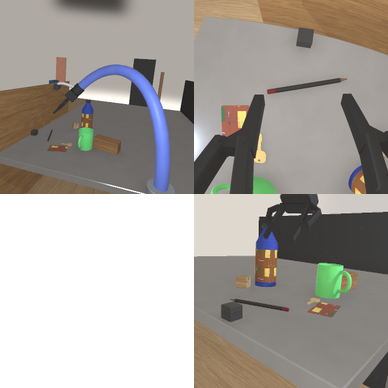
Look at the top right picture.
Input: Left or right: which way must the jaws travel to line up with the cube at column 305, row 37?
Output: right
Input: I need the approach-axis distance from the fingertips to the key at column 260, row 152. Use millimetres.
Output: 50
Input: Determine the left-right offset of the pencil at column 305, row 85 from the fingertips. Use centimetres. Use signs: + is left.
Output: -1.4
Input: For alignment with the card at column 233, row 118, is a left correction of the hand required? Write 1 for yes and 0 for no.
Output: 1
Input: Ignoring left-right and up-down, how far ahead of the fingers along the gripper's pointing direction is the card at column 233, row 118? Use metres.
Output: 0.090
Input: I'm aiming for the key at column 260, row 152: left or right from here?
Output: left
